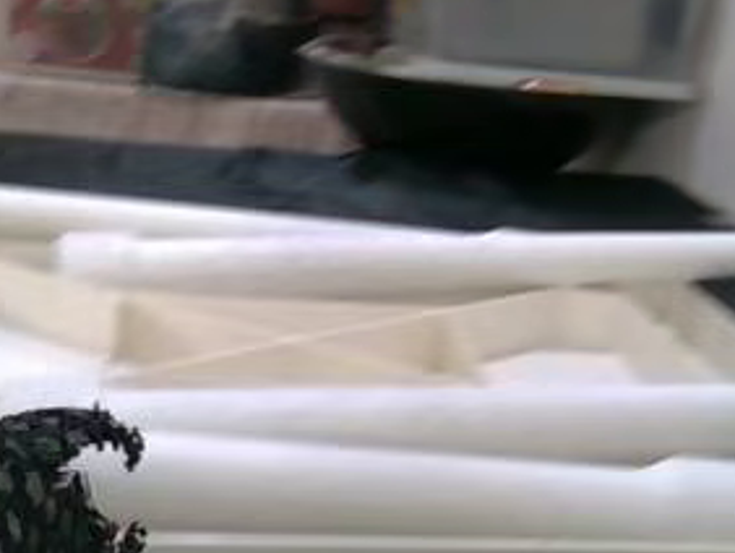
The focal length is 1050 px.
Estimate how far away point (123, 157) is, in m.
0.920
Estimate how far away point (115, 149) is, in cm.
95.2
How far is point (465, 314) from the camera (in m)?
0.538
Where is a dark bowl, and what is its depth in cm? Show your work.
Pixel: (381, 100)
Endpoints: (319, 85), (588, 146)
Size in pixels = sqrt((588 - 319)^2 + (146 - 85)^2) = 276 px
Actual size ≈ 27.8 cm
Distance from the camera = focal length * actual size / size in pixels = 1050 * 27.8 / 276 = 105.8 cm
